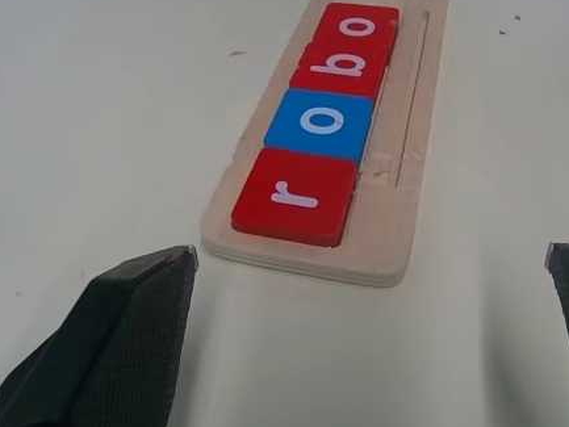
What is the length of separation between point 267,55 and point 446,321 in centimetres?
13.9

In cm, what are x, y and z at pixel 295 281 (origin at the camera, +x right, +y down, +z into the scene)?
(0.3, 1.9, 14.5)

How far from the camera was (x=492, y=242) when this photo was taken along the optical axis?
146mm

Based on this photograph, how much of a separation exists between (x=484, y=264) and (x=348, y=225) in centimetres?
4.0

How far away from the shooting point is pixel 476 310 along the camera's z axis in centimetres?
13.3

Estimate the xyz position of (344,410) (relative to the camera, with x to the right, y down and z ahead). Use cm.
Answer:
(1.4, 4.6, 12.0)

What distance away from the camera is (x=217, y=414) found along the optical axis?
0.404 feet

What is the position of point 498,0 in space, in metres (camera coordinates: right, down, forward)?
(0.100, -0.099, 0.233)

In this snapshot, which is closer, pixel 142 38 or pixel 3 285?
pixel 3 285

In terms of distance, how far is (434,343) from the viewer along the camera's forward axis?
0.129 meters

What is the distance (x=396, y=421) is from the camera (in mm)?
117

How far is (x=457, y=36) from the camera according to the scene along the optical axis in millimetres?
217

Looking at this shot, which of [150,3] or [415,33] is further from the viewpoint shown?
[150,3]

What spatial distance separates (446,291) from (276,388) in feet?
0.169

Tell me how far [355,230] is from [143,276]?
0.076 m

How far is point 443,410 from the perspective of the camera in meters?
0.118

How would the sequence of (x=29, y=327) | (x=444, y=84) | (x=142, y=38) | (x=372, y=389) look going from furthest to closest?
(x=142, y=38)
(x=444, y=84)
(x=29, y=327)
(x=372, y=389)

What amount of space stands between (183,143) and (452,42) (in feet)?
0.391

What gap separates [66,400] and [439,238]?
113 millimetres

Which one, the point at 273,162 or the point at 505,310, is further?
the point at 273,162

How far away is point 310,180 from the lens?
0.510 ft

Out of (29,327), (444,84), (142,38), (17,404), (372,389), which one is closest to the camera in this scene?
(17,404)

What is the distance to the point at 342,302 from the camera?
0.456ft
